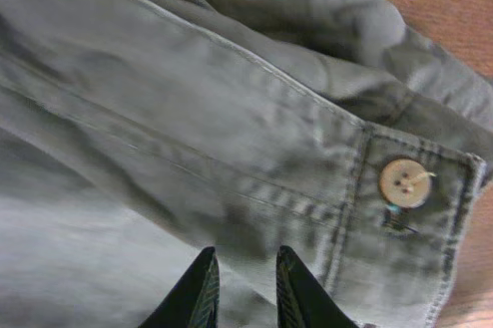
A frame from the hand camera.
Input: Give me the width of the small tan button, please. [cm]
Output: 1.6 centimeters
